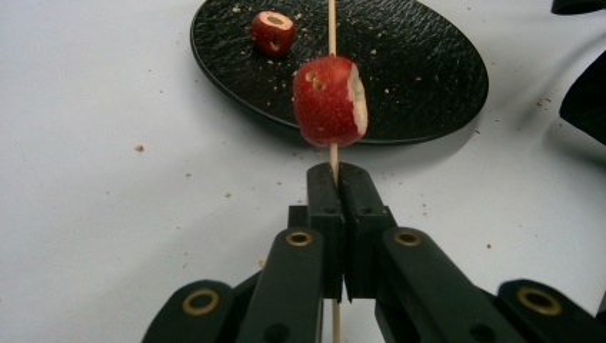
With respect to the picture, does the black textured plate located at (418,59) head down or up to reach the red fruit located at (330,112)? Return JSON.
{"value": "down"}
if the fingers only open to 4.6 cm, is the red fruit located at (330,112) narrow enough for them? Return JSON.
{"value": true}
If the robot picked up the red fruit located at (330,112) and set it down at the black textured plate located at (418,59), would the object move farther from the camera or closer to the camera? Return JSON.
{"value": "farther"}
